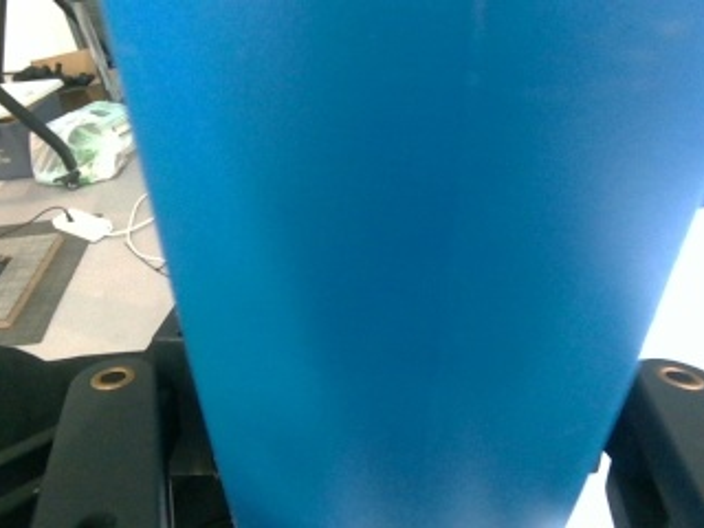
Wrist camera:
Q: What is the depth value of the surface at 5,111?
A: Around 236 centimeters.
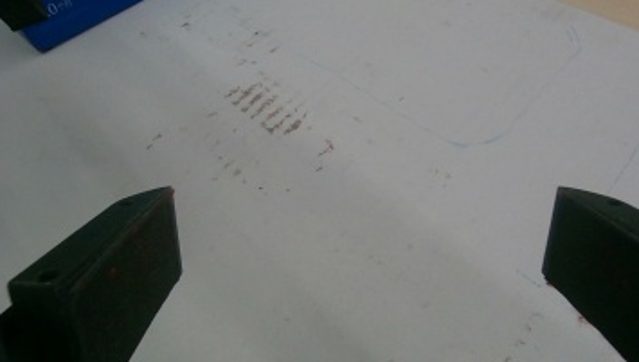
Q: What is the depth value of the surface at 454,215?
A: Around 28 centimeters.
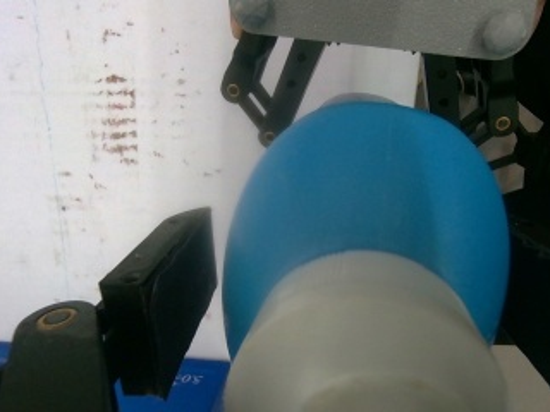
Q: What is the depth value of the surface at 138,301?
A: Around 7 centimeters.
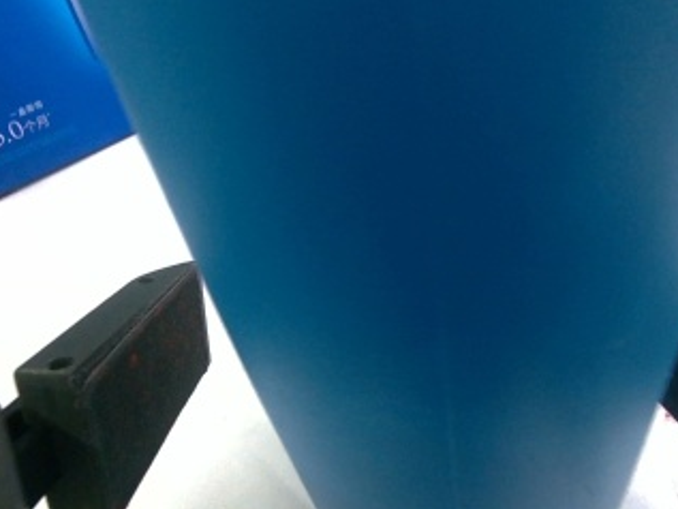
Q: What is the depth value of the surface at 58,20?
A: Around 31 centimeters.
